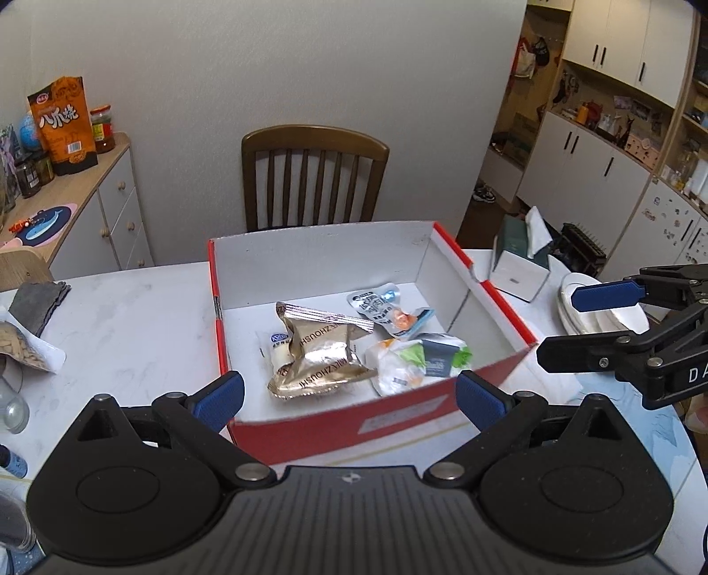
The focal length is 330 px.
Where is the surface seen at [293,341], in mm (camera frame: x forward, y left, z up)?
(297, 52, -42)

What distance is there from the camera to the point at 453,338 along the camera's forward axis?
1.156 ft

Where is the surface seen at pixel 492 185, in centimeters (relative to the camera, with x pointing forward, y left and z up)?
(268.2, -128.1, 98.3)

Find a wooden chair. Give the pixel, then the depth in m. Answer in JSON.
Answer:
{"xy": [316, 139], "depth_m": 0.938}

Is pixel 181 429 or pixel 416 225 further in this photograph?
pixel 416 225

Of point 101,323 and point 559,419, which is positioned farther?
point 101,323

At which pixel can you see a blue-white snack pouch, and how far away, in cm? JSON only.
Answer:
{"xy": [385, 309], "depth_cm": 41.2}

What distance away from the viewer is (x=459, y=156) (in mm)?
1170

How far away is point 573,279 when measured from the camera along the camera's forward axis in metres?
0.489

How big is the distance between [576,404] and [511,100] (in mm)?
2918

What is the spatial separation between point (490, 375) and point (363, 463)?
0.144 meters

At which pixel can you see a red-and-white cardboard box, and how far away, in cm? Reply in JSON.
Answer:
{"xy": [482, 288], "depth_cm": 34.5}

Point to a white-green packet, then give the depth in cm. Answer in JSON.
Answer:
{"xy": [420, 362], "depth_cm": 32.4}

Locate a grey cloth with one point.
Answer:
(40,300)

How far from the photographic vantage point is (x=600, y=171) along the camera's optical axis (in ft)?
5.311

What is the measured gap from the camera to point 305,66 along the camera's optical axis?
798 mm

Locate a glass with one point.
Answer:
(11, 409)

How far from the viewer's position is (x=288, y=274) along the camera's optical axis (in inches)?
15.51

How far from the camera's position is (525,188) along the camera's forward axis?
2.320 meters

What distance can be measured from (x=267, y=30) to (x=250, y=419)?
95.2cm

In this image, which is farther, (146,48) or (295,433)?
(146,48)

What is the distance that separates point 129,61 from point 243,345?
35.48 inches

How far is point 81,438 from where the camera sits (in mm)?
61
